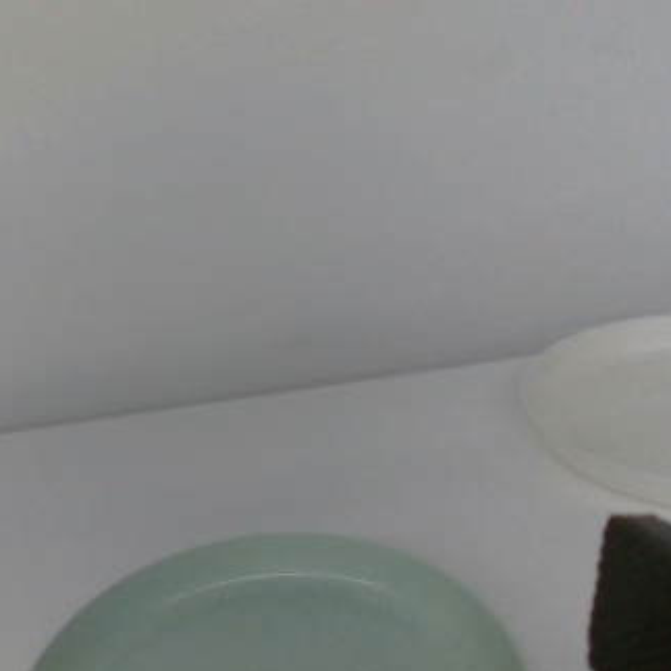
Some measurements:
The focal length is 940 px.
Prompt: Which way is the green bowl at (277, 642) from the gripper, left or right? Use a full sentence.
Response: The green bowl at (277, 642) lies to the gripper's right.

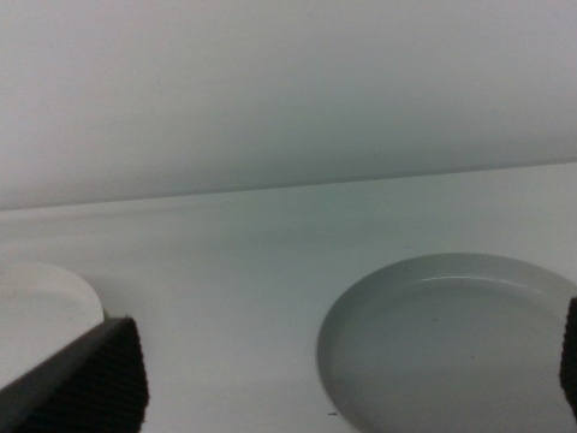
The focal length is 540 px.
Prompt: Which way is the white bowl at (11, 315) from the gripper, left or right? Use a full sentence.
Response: The white bowl at (11, 315) lies to the gripper's left.

